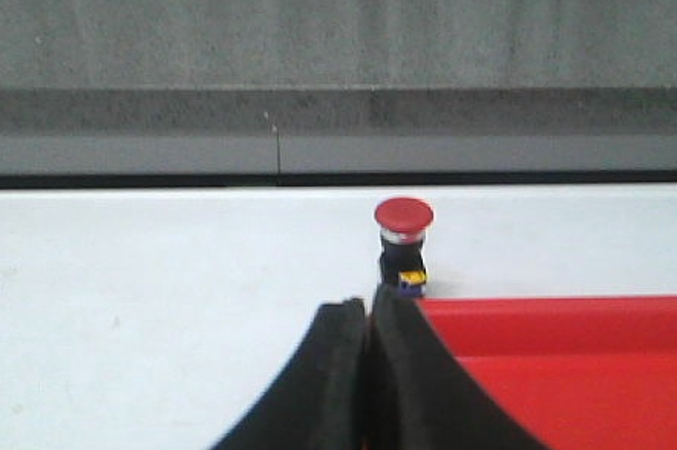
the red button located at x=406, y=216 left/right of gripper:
Right.
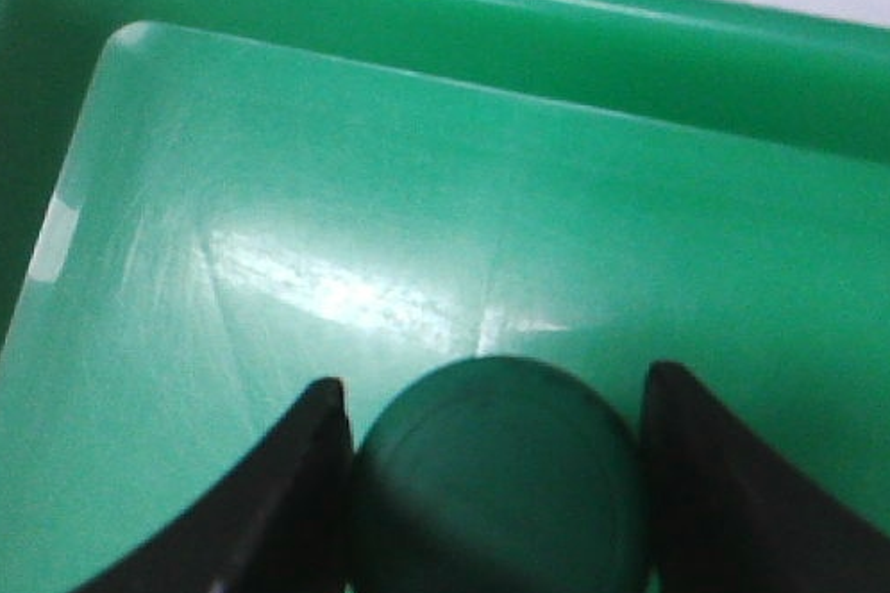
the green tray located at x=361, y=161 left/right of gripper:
Left.
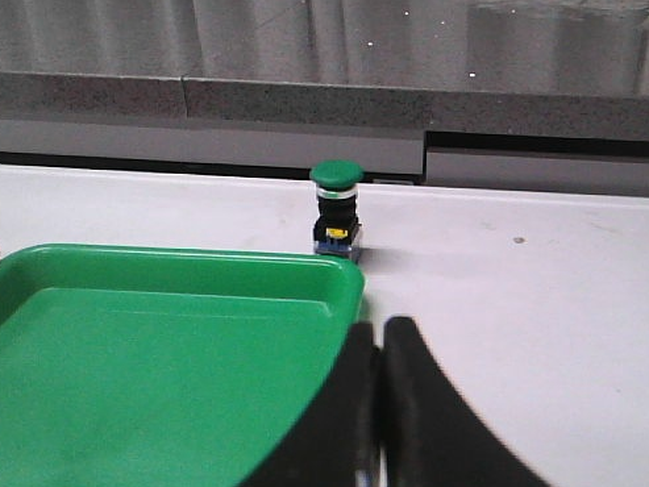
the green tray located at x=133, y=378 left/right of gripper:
Left.
